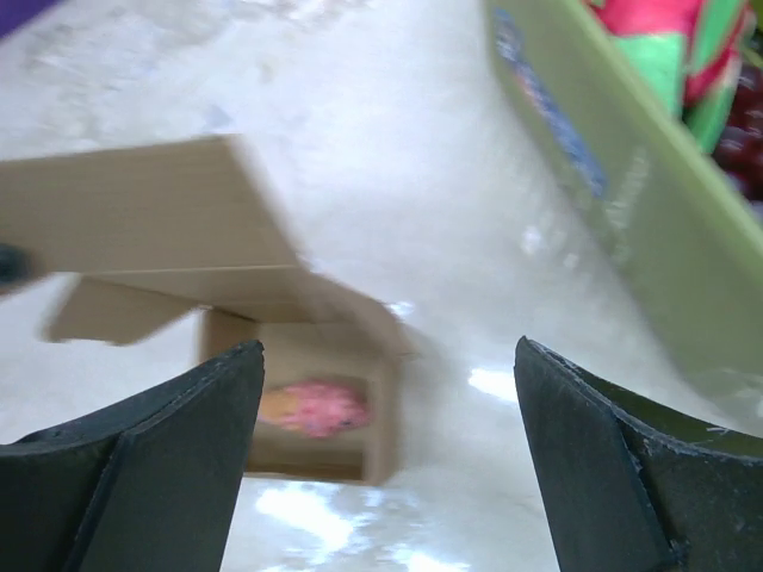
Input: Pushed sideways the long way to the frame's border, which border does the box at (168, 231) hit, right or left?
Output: Right
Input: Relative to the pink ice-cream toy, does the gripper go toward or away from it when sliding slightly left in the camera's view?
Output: Toward
